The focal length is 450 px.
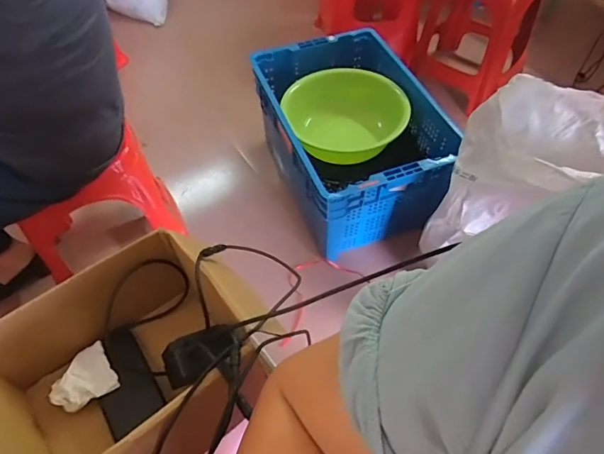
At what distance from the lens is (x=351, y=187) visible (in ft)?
3.27

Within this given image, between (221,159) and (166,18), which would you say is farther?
(221,159)

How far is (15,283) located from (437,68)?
1.44 m

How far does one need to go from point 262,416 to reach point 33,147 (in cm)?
62.2

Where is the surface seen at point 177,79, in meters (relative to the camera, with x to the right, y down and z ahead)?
(-0.546, -0.649, 1.990)

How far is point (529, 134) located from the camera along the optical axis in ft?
3.33

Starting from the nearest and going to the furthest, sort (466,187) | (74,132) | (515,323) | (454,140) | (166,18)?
(515,323) < (74,132) < (466,187) < (454,140) < (166,18)

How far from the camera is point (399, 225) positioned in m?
1.26

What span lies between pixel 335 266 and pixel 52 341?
75.2 centimetres

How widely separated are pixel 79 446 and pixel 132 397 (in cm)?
8.3

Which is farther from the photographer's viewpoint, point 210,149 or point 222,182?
point 210,149

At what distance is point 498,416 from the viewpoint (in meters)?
0.18

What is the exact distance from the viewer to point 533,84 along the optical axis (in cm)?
91.0

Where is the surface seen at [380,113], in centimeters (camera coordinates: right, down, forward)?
(21.4, -30.9, 123.9)

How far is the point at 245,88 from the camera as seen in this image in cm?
205.9

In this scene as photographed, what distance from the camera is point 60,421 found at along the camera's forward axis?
58.9 cm

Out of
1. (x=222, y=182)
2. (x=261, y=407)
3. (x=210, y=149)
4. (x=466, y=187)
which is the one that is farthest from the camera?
(x=210, y=149)

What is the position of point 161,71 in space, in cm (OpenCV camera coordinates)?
(-60.6, -67.3, 196.3)

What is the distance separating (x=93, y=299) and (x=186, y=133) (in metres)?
1.60

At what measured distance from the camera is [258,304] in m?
0.59

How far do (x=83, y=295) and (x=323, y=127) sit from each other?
32.98 inches

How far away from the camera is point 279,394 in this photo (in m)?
0.31

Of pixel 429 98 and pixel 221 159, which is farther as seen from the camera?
pixel 221 159
